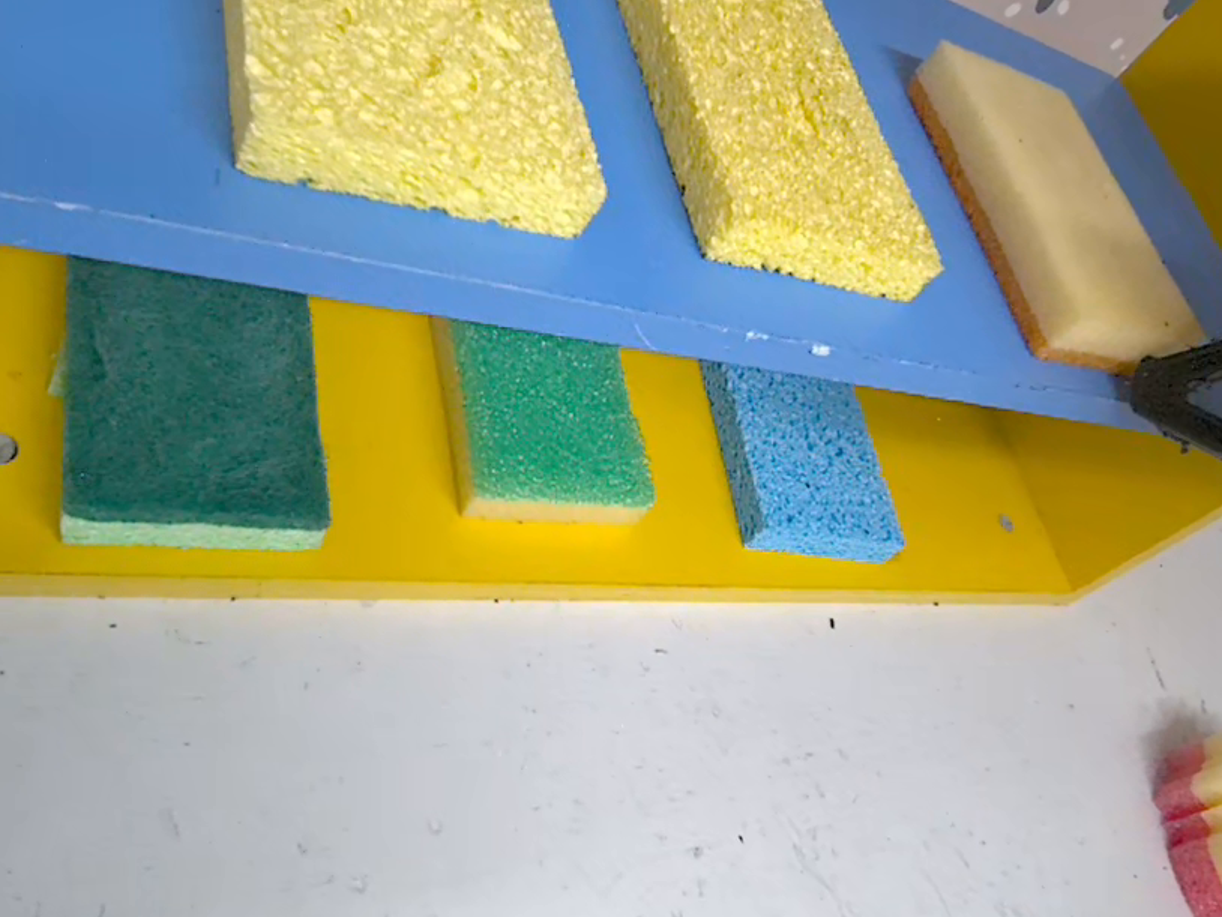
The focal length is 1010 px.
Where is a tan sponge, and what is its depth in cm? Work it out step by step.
Location: (1095, 300)
Opposite edges: (950, 45), (1131, 365)
Size in pixels = √((1131 - 950)² + (365 - 45)²) = 368 px
Real size ≈ 11.9 cm
Depth = focal length · real size / size in pixels = 1010 · 11.9 / 368 = 32.7 cm
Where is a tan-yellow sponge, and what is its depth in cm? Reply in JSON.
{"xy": [404, 93], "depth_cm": 20.5}
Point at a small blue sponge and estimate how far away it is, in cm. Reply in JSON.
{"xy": [794, 438], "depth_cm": 42.9}
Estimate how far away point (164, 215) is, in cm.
18.2
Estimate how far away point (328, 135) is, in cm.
19.2
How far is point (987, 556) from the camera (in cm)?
48.4
